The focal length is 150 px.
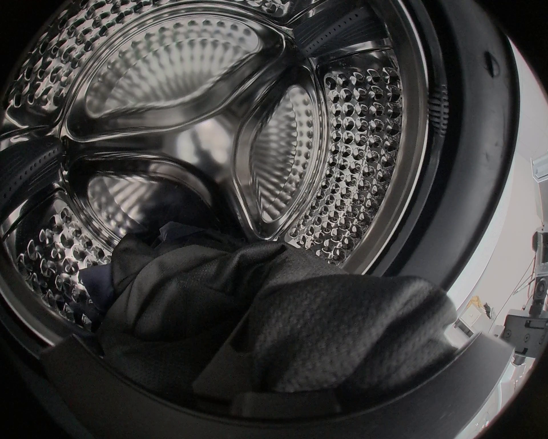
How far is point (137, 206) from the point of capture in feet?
0.601

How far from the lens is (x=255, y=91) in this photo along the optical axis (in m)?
0.173

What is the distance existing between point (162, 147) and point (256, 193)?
0.559 feet

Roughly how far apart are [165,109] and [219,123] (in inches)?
2.88

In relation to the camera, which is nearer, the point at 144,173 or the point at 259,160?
the point at 144,173

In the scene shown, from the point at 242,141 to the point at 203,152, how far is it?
0.059 m

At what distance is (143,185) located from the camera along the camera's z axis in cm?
17.4

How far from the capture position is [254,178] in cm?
25.4

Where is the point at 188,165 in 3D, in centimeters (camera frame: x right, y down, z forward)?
(-12.1, -7.5, 18.5)

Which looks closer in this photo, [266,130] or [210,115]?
[210,115]

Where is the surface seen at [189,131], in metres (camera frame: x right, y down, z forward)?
(-0.109, -0.113, 0.158)

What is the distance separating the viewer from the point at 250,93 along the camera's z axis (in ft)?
0.560

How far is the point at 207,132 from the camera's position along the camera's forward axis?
169mm

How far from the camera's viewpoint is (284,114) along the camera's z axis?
232 mm

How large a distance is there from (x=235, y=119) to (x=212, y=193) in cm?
11.5

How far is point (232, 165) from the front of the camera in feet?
0.694

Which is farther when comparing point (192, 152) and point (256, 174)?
point (256, 174)

